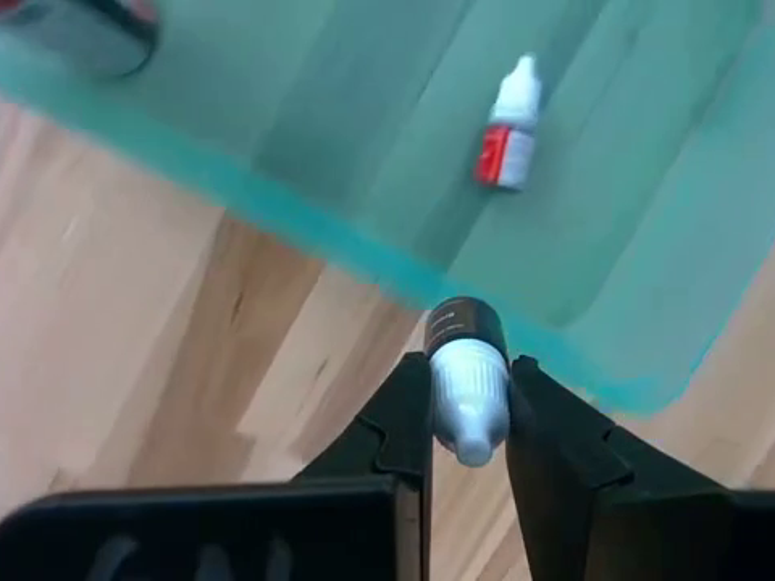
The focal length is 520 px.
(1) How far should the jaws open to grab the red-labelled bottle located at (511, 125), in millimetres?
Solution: I'd say 17 mm.
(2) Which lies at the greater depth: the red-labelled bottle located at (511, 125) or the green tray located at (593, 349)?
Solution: My answer is the green tray.
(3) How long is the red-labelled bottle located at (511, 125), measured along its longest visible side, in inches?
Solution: Approximately 2 in.
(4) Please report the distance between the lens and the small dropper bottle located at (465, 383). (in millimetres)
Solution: About 92 mm from the camera.
